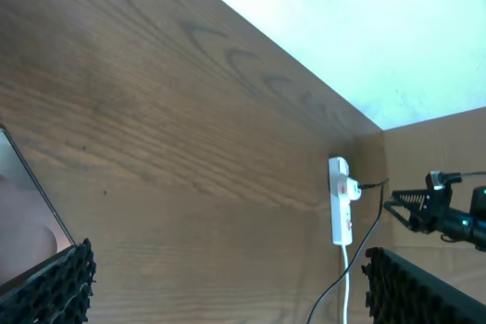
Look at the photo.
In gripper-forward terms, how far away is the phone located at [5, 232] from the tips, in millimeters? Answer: approximately 131 mm
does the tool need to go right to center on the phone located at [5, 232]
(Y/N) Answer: N
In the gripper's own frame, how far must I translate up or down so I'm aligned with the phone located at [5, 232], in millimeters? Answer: down by 99 mm
